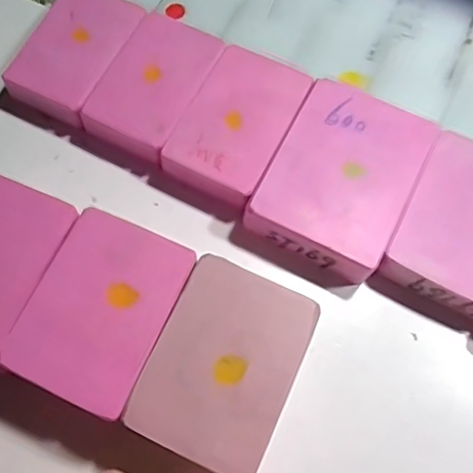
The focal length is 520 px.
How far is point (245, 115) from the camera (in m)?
0.229
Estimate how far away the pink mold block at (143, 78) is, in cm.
24.7
